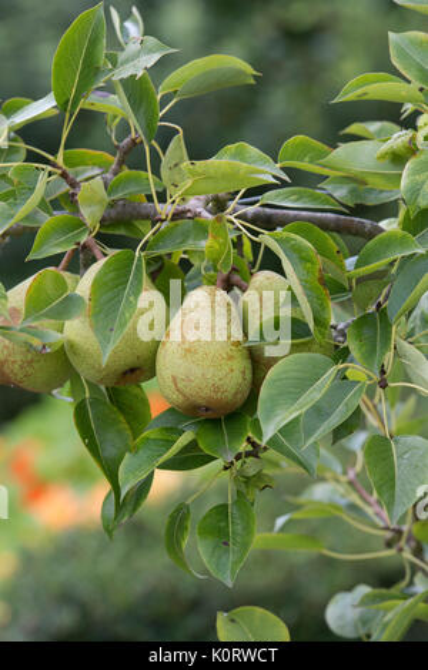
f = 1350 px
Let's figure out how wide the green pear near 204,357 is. approximately 6.2 centimeters
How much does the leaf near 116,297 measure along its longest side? approximately 7.7 centimeters
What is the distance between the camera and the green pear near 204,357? approximately 89.7 centimeters
